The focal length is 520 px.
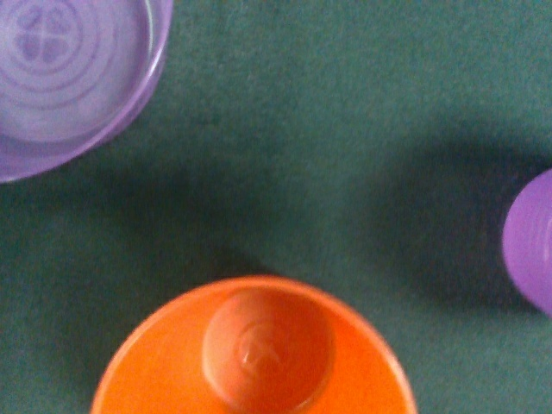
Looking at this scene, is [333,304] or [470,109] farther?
[470,109]

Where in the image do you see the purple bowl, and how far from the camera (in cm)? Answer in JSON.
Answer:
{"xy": [61, 78], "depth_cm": 20.6}

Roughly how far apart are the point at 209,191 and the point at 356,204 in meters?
0.058

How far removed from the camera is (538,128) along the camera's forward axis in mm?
204

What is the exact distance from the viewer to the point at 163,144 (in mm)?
207

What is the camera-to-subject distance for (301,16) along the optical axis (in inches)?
8.09

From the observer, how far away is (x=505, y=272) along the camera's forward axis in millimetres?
204

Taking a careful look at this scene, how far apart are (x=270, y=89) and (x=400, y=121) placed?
5.2 centimetres

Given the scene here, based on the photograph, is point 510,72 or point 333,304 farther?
point 510,72

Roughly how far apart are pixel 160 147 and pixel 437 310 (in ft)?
0.411

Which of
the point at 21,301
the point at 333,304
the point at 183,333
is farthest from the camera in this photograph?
the point at 21,301

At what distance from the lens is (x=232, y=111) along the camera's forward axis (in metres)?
0.206

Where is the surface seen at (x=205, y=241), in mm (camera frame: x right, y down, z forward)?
(-28, 13, 206)

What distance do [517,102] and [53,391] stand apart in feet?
0.697

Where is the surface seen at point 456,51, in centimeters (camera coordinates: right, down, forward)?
(6.9, -6.1, 20.4)

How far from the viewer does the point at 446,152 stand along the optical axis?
0.204m

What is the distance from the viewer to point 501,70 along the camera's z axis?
0.204 m

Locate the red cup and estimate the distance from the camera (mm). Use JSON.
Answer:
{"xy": [258, 354], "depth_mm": 205}

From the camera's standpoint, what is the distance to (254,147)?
206mm
